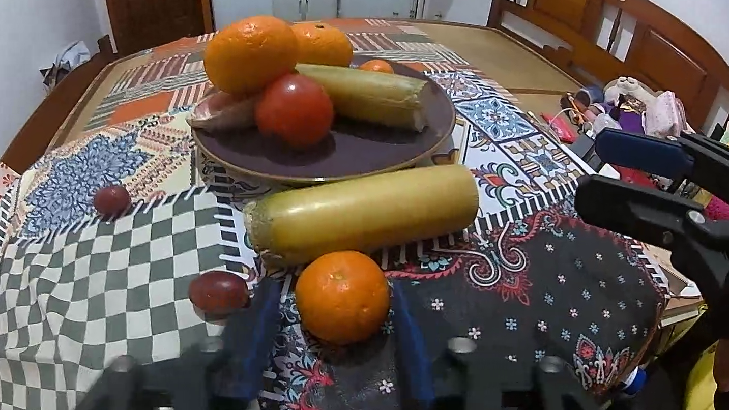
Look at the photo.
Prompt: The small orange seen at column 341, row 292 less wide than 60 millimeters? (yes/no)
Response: yes

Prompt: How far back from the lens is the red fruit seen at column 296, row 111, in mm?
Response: Around 172 millimeters.

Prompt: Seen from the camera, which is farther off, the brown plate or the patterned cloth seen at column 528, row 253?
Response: the brown plate

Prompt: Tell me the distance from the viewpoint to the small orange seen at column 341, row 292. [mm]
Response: Approximately 105 millimeters.

